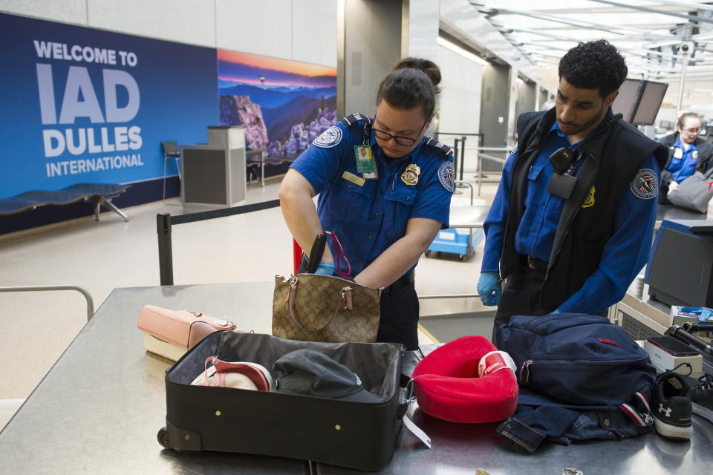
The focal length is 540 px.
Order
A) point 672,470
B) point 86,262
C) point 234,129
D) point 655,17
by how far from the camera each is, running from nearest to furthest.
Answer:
point 672,470
point 86,262
point 234,129
point 655,17

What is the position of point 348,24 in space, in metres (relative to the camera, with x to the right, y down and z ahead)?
(-0.07, -1.80, 4.57)

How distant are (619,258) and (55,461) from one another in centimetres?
158

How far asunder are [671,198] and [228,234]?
4912 mm

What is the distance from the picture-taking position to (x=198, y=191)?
337 inches

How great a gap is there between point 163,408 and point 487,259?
47.8 inches

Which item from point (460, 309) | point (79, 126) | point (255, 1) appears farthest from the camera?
point (255, 1)

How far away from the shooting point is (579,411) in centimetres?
121

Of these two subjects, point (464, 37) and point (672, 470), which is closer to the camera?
point (672, 470)

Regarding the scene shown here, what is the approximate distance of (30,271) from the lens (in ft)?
16.7

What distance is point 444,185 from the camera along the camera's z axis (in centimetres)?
171

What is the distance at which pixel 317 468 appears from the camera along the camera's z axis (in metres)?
1.06

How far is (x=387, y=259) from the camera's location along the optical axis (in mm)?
1591

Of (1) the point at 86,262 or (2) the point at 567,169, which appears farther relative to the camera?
(1) the point at 86,262

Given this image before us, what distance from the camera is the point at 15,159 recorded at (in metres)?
6.33

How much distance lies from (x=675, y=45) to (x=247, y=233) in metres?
14.0

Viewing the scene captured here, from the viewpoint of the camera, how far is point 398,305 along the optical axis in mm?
1837

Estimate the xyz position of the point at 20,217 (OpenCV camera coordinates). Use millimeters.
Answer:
(-3937, -231, 6344)

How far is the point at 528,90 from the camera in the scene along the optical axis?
21.5m

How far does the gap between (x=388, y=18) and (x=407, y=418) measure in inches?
161

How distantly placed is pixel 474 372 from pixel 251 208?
1794mm

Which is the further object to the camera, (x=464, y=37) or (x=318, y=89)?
(x=318, y=89)

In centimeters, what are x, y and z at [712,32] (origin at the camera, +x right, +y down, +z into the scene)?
(789, -455, 1199)
